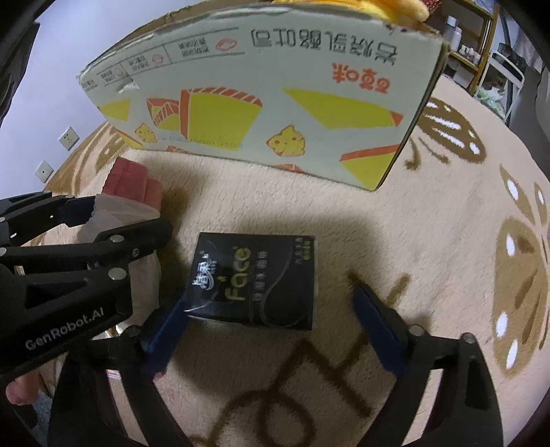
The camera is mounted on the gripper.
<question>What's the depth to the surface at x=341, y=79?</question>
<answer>Roughly 7 cm from the viewpoint.</answer>
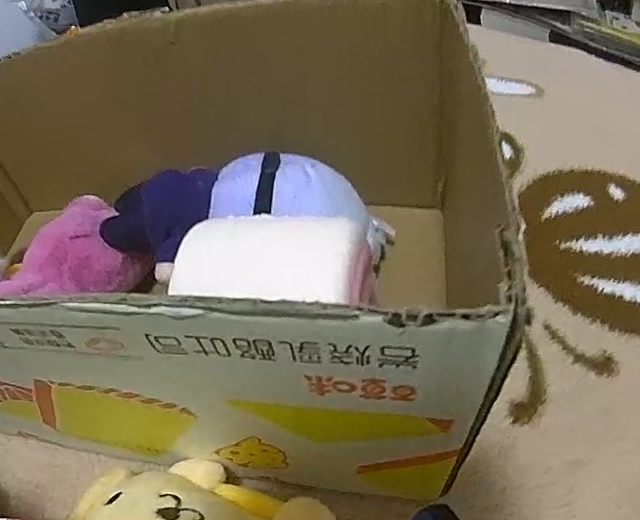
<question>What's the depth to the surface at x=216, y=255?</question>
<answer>Roughly 14 cm from the viewpoint.</answer>
